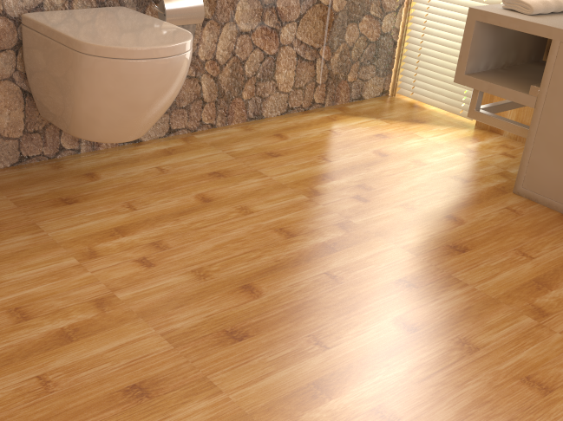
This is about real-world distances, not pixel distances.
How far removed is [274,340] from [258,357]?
77mm

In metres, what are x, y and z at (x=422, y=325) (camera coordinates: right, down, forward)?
(0.34, 0.28, 1.90)

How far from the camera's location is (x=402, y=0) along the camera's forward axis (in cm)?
345

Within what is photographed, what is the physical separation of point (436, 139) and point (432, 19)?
0.60 meters

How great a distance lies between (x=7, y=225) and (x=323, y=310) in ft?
3.05

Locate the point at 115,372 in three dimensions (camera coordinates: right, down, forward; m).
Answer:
(-0.35, 0.34, 1.60)

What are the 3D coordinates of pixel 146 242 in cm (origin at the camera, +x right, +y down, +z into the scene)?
(-38, 9, 213)

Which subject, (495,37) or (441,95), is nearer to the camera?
(495,37)

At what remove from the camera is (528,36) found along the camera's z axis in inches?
117

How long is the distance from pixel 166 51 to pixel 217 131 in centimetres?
93

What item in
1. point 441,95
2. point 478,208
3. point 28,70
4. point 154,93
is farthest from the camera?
point 441,95

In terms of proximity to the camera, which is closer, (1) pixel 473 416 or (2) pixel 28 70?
(1) pixel 473 416

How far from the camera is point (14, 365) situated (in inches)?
62.4

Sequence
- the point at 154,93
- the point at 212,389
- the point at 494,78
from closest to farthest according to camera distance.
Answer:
the point at 212,389, the point at 154,93, the point at 494,78

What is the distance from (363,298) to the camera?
6.52ft

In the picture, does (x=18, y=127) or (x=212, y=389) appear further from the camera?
(x=18, y=127)

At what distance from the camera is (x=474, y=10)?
270cm

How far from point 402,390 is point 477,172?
1.40 meters

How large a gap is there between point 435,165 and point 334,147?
0.38m

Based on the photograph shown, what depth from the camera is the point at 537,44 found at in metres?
3.02

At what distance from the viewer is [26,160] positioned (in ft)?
8.21

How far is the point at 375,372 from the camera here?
1.71 metres

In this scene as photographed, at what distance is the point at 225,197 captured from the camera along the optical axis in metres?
2.46
